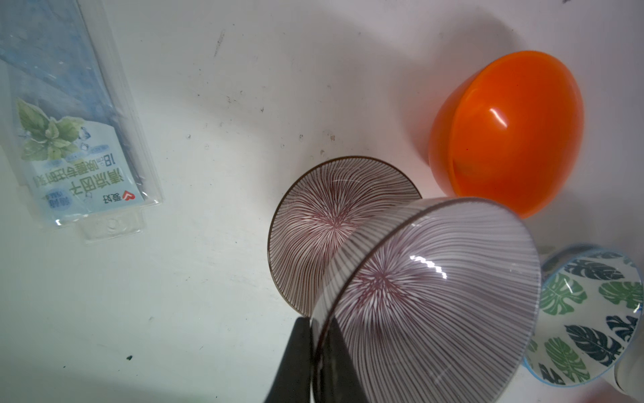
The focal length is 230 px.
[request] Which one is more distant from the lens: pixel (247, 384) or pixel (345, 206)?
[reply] Pixel (247, 384)
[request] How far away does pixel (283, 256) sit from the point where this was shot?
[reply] Approx. 6.4 in
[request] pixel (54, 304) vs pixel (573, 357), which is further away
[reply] Pixel (573, 357)
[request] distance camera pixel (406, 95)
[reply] Approx. 7.8 in
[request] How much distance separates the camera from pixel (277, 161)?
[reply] Approx. 7.5 in
